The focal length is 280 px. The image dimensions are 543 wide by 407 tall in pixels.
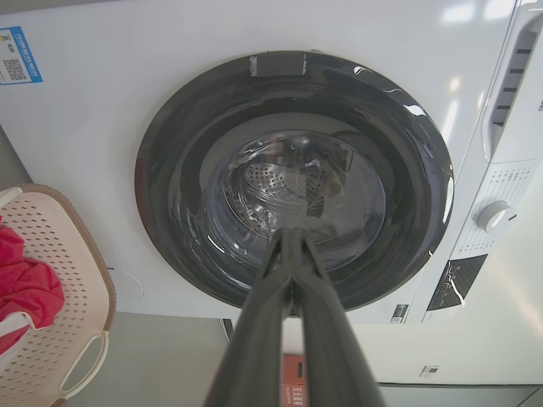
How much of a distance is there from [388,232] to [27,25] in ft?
2.060

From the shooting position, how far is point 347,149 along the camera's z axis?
439 millimetres

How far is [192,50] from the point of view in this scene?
1.254 feet

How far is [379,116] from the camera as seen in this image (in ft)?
1.243

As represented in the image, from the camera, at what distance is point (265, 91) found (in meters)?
0.382

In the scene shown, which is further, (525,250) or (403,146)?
(525,250)

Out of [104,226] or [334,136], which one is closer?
[334,136]

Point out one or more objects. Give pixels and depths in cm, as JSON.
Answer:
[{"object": "basket", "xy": [77, 271], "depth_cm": 53.0}]

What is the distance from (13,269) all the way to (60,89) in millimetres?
296

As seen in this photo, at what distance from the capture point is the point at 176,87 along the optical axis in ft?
1.365

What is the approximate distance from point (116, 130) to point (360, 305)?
568mm

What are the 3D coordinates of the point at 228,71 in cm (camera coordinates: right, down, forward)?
(-5.6, -17.3, 37.3)

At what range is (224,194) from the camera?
518 millimetres

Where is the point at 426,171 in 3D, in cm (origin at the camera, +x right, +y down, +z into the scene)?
(24.1, -5.1, 41.5)

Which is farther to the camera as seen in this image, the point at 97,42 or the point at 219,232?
the point at 219,232

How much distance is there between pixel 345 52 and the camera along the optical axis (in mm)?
361

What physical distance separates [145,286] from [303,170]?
0.481m

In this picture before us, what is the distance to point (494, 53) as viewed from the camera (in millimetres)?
345
